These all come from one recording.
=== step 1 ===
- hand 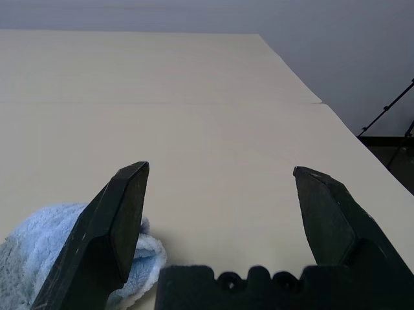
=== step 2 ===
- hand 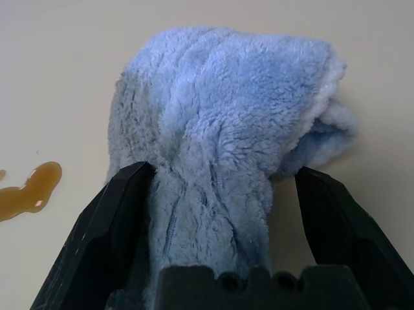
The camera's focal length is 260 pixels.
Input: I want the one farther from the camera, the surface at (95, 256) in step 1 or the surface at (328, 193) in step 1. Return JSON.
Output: {"answer": "surface at (328, 193) in step 1"}
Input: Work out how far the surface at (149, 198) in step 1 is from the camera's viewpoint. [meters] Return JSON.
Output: {"answer_m": 0.251}
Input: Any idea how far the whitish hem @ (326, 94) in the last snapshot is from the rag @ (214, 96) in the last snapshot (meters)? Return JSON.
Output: {"answer_m": 0.040}
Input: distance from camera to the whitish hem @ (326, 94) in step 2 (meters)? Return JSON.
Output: {"answer_m": 0.089}
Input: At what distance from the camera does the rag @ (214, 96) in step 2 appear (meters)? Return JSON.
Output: {"answer_m": 0.093}
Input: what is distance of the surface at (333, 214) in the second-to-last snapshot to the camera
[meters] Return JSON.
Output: {"answer_m": 0.089}
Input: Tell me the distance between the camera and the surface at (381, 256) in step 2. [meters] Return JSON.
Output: {"answer_m": 0.069}
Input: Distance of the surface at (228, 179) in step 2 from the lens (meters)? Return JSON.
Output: {"answer_m": 0.086}
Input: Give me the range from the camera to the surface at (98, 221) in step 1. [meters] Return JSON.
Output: {"answer_m": 0.073}
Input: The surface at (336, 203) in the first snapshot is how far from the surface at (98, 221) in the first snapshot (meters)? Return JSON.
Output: {"answer_m": 0.077}
